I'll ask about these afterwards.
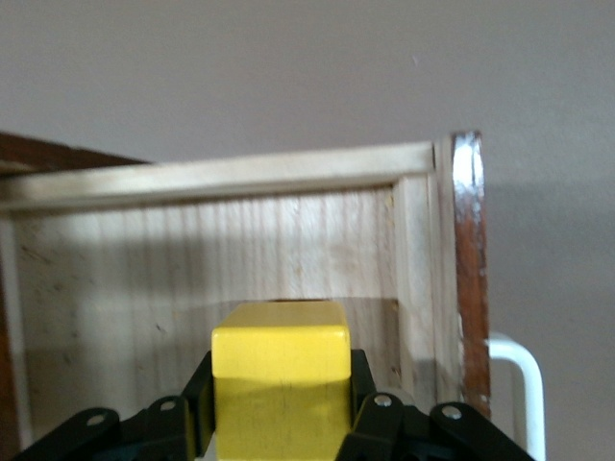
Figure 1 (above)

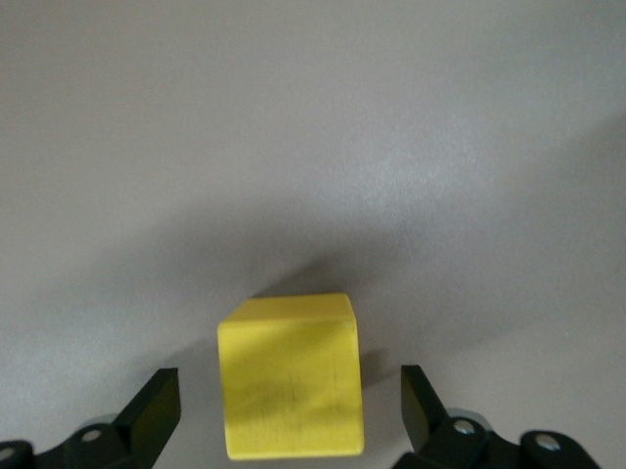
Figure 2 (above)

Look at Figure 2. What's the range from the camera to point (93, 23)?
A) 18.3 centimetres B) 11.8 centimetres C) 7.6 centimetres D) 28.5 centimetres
A
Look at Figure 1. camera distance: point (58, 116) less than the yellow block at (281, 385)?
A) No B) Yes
A
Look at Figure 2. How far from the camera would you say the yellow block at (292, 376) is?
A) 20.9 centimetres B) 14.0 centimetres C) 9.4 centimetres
B
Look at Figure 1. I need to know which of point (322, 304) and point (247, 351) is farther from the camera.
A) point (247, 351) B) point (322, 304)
B
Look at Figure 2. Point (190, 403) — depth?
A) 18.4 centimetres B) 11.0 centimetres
A
